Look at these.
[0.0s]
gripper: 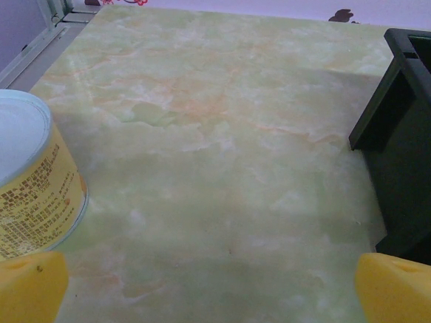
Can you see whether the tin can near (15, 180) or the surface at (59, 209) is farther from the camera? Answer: the surface at (59, 209)
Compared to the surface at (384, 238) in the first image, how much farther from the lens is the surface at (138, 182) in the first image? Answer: approximately 2.9 centimeters
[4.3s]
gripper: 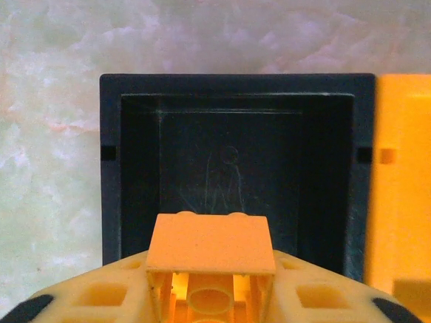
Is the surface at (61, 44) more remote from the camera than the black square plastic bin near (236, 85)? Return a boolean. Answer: true
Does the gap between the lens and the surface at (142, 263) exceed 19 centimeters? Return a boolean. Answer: false
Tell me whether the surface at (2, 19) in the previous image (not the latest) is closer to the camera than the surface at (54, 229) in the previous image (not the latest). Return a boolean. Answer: false
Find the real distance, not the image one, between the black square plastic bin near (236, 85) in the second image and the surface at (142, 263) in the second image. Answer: approximately 8.1 centimeters
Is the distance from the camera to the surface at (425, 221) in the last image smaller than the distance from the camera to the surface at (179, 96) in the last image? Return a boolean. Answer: false
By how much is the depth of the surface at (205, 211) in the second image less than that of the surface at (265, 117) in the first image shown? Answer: 3.9 centimeters
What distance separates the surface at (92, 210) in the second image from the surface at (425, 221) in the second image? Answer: approximately 23.6 centimeters
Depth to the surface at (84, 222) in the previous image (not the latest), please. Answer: approximately 17.5 centimeters
